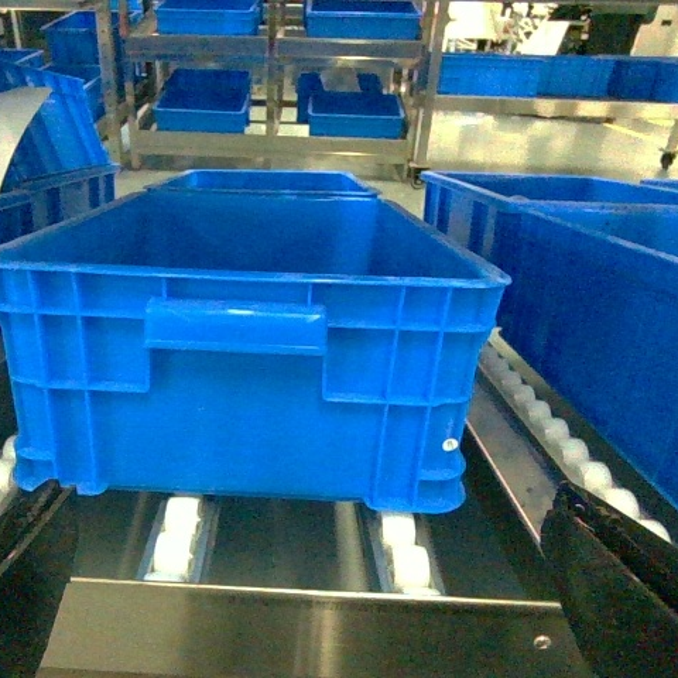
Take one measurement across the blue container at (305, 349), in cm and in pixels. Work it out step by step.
Physical span: about 28.5 cm
Opposite edges: (3, 333), (474, 359)
Span in the image = sqrt((474 - 3)^2 + (359 - 333)^2) = 472 px
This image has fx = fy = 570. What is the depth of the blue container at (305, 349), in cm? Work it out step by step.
Distance = focal length * physical span / span in the image = 570 * 28.5 / 472 = 34.4 cm
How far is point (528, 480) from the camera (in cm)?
38.7
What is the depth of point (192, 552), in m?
0.36
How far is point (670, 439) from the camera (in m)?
0.40
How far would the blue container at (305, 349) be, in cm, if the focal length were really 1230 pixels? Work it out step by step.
Distance = focal length * physical span / span in the image = 1230 * 28.5 / 472 = 74.3 cm
